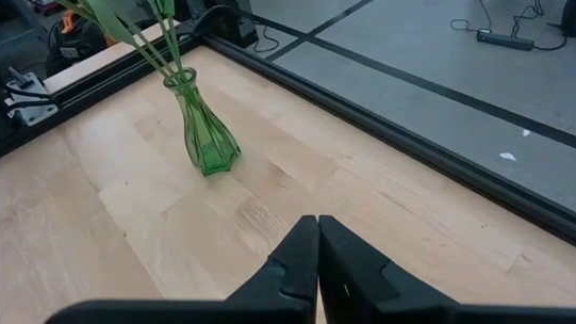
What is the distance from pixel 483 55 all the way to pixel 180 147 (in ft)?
6.940

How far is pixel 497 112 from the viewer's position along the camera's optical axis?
67.19 inches

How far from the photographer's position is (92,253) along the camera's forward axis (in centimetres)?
38.3

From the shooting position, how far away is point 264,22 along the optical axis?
2.767m

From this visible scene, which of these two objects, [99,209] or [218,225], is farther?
[99,209]

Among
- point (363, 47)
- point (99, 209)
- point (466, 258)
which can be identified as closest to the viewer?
point (466, 258)

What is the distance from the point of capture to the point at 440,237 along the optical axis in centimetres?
33.1

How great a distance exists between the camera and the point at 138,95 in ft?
1.928

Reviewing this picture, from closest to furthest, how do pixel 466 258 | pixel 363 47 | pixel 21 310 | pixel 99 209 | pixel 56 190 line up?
pixel 466 258, pixel 21 310, pixel 99 209, pixel 56 190, pixel 363 47

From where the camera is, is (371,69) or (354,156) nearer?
(354,156)

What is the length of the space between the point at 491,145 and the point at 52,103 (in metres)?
1.662

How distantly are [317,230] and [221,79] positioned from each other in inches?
20.75

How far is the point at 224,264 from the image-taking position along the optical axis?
34.8 cm

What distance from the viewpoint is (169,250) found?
36.9cm

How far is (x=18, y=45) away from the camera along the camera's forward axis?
7.248ft

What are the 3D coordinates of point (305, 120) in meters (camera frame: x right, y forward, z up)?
(0.023, 0.476, 0.056)

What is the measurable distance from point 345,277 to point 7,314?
42.8cm

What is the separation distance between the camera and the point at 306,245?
0.081m

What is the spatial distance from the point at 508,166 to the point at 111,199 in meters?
1.578

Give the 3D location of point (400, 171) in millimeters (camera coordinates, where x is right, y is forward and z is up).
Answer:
(128, 392, -10)

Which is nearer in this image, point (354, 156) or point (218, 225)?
point (218, 225)

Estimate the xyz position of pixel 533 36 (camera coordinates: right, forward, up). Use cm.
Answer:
(148.1, 207.4, 75.3)

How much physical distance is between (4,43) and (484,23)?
3.091 m
